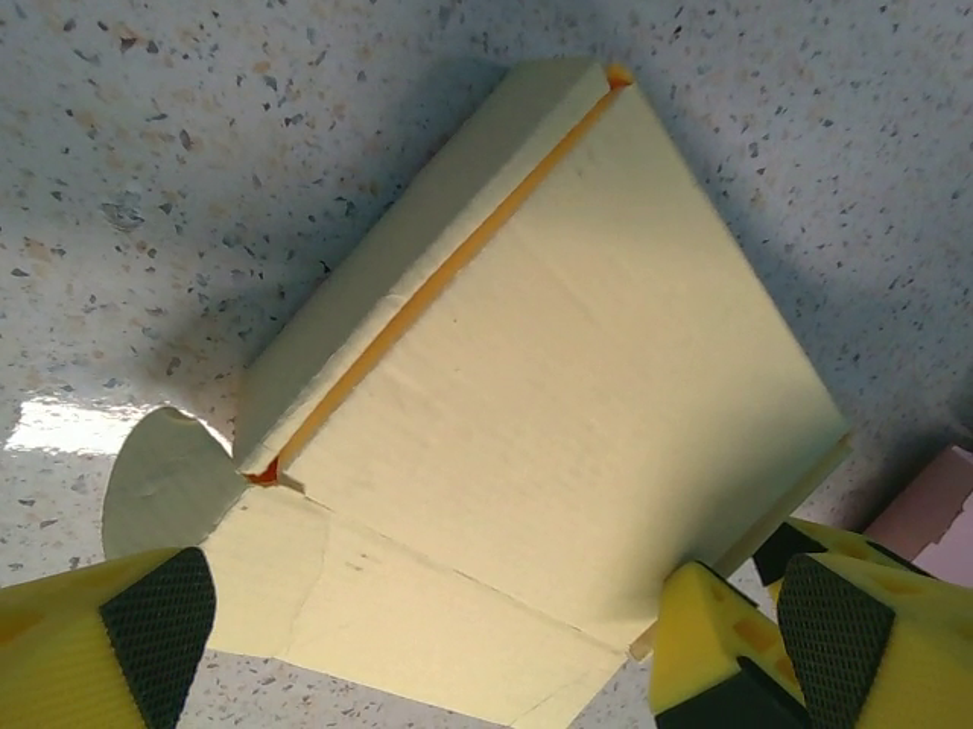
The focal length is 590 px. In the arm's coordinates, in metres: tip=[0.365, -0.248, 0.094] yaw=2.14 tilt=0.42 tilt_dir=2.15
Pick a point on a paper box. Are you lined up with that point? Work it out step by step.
Paper box: pixel (545, 395)
Where the gripper would land: (421, 451)
Offset right in the image ≈ 0.029 m
Offset up in the image ≈ 0.008 m
Image right, in the arm's axes = (cos(yaw), sin(yaw)) = (cos(2.14), sin(2.14)) = (-0.539, 0.842)
Image up, in the arm's axes = (-sin(yaw), cos(yaw)) = (-0.842, -0.539)
Move = offset right × image right + offset up × image up = 0.029 × (-0.539, 0.842) + 0.008 × (-0.842, -0.539) = (-0.022, 0.020) m
Goal = tip + move = (0.365, -0.248) + (-0.022, 0.020) = (0.343, -0.228) m
Length of the move = √((-0.022)² + 0.020²) = 0.030 m
Lined up (within 0.02 m)? 0.030 ≥ 0.02, so no
